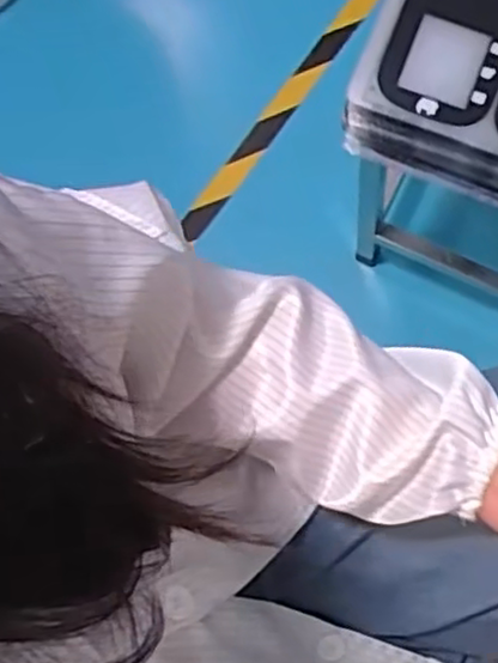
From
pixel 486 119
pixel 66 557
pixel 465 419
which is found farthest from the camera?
pixel 486 119

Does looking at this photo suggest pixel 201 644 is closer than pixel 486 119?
Yes

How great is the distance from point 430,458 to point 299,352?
0.092 m

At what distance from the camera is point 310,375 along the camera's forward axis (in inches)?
17.50

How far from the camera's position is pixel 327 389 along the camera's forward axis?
438 millimetres

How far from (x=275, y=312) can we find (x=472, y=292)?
2.387ft

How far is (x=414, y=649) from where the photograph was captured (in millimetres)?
541

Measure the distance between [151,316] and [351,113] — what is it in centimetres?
38.7

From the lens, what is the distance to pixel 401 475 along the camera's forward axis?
0.431 meters

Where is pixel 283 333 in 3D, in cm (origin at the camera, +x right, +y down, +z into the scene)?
(2.0, 0.1, 45.0)

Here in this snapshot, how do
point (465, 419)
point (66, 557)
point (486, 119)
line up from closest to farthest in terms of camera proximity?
point (66, 557), point (465, 419), point (486, 119)

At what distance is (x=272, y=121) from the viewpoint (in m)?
1.277

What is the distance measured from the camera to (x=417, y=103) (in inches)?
25.19

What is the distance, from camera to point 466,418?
1.419 ft

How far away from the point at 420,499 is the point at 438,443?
0.109 ft

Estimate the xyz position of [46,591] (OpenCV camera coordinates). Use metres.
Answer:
(-0.062, 0.081, 0.268)

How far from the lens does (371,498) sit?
452 millimetres

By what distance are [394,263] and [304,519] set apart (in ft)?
2.267

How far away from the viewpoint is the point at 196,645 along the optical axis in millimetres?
467

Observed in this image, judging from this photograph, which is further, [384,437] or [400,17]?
[400,17]

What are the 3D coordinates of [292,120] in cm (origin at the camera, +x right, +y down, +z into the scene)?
(7.1, -32.8, 126.0)

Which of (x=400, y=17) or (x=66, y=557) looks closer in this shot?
(x=66, y=557)

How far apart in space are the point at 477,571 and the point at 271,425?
0.588ft
